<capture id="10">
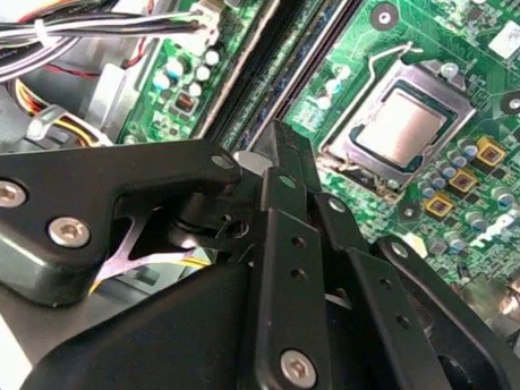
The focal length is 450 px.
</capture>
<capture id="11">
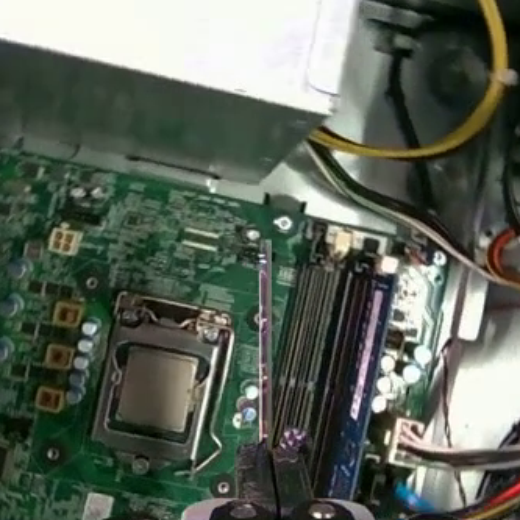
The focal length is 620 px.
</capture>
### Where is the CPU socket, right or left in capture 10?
right

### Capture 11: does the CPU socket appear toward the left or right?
left

